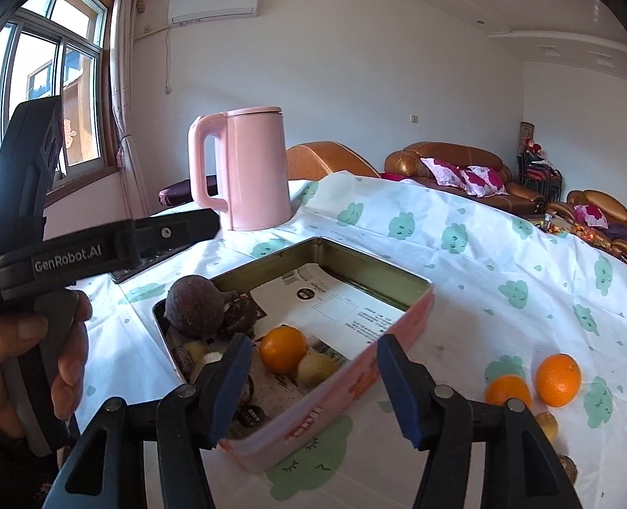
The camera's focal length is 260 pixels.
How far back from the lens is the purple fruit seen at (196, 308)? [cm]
Roughly 17.3 centimeters.
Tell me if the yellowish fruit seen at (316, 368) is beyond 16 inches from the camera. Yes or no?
No.
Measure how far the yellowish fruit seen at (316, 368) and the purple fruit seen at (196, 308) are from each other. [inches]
Roughly 3.7 inches.
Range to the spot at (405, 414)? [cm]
Roughly 7.1 centimeters.
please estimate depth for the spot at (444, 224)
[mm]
Roughly 387 millimeters.
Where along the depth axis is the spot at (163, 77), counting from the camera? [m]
Roughly 1.668 meters.
